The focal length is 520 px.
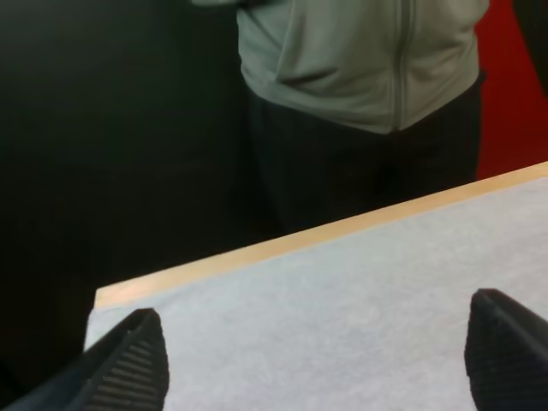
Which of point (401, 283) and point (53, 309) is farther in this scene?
point (53, 309)

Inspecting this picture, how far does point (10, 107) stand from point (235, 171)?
0.420 meters

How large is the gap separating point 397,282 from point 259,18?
0.395 metres

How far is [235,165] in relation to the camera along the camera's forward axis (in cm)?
106.3

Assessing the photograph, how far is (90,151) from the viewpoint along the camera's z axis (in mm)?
990

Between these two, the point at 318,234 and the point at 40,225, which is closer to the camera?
the point at 318,234

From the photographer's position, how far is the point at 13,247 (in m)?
1.071

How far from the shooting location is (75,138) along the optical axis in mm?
971

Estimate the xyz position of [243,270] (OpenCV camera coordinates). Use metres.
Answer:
(-0.059, 0.078, 0.738)

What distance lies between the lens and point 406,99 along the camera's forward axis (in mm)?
767

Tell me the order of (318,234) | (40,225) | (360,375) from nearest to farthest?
(360,375) → (318,234) → (40,225)

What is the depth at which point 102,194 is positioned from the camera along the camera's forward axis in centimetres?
104.3

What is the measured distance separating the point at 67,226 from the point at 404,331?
0.751 m

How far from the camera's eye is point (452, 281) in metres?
0.649

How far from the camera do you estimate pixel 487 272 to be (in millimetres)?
645

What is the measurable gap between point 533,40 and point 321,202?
1.646ft

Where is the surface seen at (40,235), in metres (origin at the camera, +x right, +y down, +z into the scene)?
(-0.496, 0.041, 1.066)

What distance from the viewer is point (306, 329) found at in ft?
2.095

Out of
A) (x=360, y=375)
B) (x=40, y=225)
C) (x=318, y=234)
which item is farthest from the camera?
(x=40, y=225)

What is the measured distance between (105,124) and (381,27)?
54.2 cm

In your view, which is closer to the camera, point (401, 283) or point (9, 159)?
point (401, 283)

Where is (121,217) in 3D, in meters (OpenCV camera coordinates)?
(-0.338, 0.006, 1.079)

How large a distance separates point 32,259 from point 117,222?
7.79 inches
